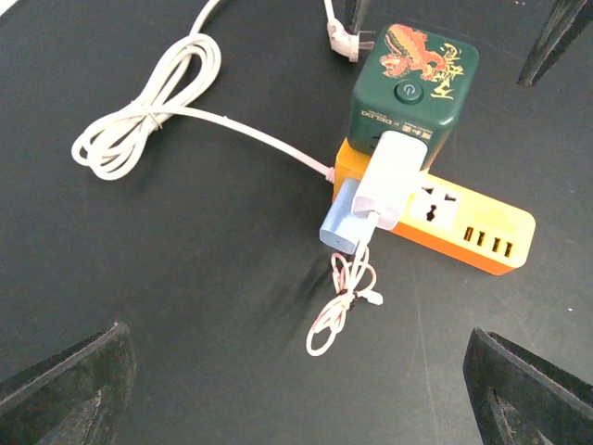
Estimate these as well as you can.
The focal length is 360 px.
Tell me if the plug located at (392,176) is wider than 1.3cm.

yes

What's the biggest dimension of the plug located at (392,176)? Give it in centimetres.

about 4.5cm

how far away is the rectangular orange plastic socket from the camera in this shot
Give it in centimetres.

about 28.5cm

